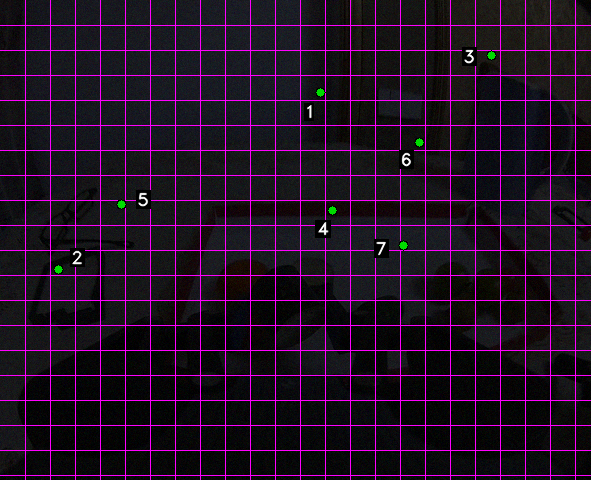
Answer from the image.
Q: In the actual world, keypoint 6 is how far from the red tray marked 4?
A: Close to 30 inches.
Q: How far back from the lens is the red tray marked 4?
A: It's roughly 11 inches from the lens.
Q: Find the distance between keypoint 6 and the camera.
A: Keypoint 6 sits about 34 inches away.
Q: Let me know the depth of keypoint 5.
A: Looks like 14 inches.
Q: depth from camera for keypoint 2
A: I'd estimate 9 inches.
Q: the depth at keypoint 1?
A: Looks like 33 inches.
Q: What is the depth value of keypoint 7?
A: The depth is 11 inches.
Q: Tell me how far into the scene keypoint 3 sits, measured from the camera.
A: Roughly 29 inches from the viewpoint.
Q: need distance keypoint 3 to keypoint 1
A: Best guess: 32 inches.
